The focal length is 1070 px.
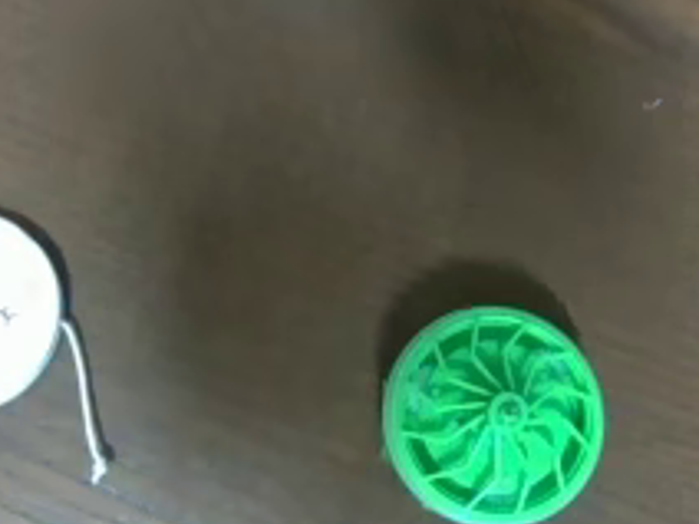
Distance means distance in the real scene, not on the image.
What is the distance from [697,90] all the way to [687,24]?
0.76 inches

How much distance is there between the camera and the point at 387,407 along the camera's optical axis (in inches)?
9.98

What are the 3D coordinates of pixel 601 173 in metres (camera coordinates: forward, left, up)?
(0.293, -0.067, 0.024)

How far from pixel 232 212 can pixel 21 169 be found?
0.186 ft

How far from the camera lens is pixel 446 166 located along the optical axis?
0.289 meters

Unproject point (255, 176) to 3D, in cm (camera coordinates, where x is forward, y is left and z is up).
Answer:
(28.3, 2.5, 2.3)

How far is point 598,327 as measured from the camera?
0.934 ft

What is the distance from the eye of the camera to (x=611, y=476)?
277mm

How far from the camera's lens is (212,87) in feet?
0.939

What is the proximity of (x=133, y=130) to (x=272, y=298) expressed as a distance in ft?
0.190

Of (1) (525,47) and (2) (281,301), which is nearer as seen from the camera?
(2) (281,301)

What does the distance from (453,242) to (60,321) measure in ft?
0.339

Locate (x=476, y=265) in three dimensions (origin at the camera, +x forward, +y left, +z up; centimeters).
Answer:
(28.4, -3.3, -0.1)

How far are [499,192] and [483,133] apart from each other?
0.017 meters

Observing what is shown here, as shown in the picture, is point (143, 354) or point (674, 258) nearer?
point (143, 354)

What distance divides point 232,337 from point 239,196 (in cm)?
3.8

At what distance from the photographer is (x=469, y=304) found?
0.282m

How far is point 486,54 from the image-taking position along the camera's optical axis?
0.296 meters

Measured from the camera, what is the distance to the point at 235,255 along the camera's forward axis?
278 mm

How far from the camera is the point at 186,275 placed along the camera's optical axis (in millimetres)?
275
